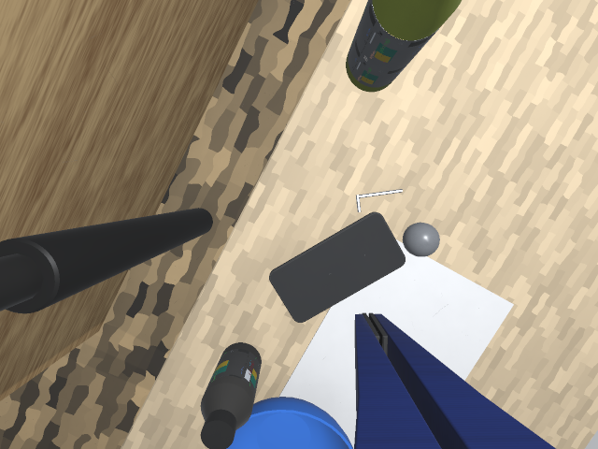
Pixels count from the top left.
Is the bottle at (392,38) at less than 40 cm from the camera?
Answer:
yep
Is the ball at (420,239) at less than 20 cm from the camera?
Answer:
nope
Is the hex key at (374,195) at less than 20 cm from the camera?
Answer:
nope
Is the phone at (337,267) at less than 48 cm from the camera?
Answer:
yep
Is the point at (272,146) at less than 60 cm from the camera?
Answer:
nope
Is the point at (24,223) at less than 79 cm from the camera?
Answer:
yep
